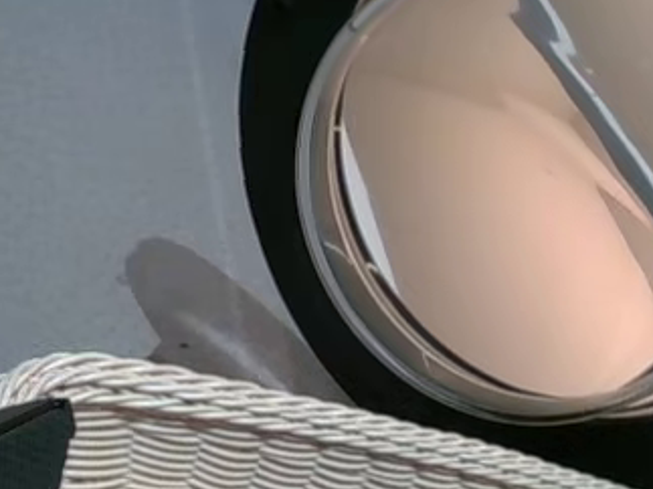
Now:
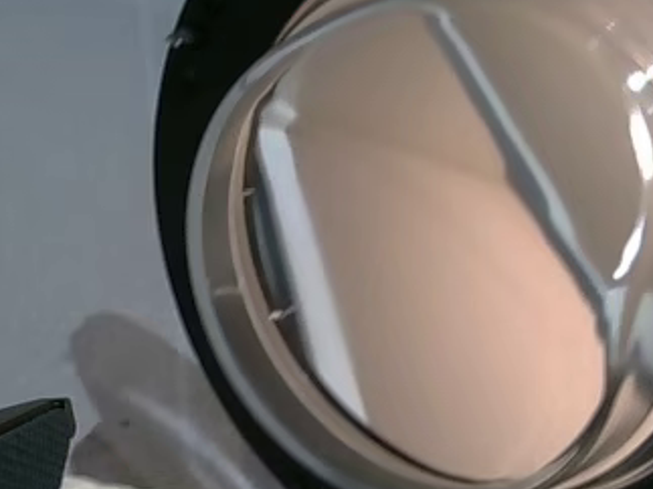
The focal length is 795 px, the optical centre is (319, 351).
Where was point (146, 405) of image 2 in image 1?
[202, 327]
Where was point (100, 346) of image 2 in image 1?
[154, 270]
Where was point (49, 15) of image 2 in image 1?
out of view
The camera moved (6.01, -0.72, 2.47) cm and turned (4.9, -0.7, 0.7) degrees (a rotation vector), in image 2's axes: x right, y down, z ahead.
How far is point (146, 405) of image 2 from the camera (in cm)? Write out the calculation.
In image 1: (202, 327)
Lens distortion: small
With the camera's turn undone = (202, 327) rotated by (-4.9, 0.7, -0.7) degrees = (212, 396)
Parallax in x = 212 - 146 = 66 px
Pixels from centre = 212 - 319 = -107 px
Depth = (focal length * move right - pixels from centre * move ahead) / parallax = (795 * 6.01 - (-107) * 2.47) / 66 = (4777.95 - (-264.29)) / 66 = 5042.24 / 66 = 76.4 cm
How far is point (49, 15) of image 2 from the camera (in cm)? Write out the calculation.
In image 1: out of view, so can't triangulate
Depth ~ 110.6 cm
